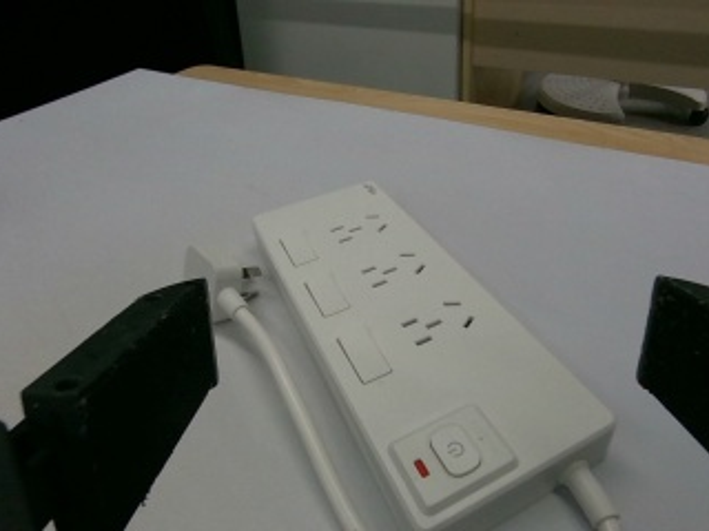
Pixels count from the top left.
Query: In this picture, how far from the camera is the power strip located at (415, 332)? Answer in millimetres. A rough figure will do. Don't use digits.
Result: two hundred fifteen millimetres
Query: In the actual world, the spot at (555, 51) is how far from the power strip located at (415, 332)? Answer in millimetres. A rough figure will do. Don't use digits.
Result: one thousand two hundred forty-six millimetres
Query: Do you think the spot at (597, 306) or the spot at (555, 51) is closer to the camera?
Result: the spot at (597, 306)
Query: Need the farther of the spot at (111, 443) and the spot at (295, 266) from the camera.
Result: the spot at (295, 266)
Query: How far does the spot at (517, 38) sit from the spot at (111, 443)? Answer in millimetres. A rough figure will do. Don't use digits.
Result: one thousand three hundred ninety-five millimetres
